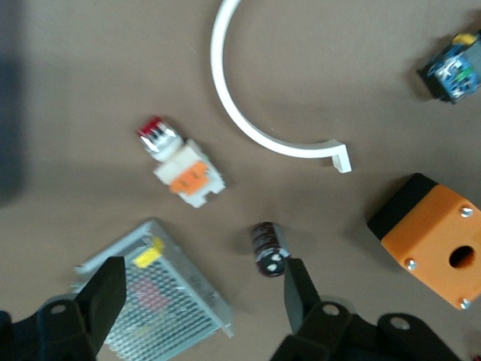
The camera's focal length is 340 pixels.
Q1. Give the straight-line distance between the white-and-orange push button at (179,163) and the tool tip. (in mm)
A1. 125

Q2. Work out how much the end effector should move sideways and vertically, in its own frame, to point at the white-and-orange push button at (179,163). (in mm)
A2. 27 left, then 45 up

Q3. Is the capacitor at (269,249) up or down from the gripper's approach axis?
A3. down

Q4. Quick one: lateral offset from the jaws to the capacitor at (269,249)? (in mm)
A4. 46 right

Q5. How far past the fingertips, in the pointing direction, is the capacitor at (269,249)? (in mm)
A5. 115

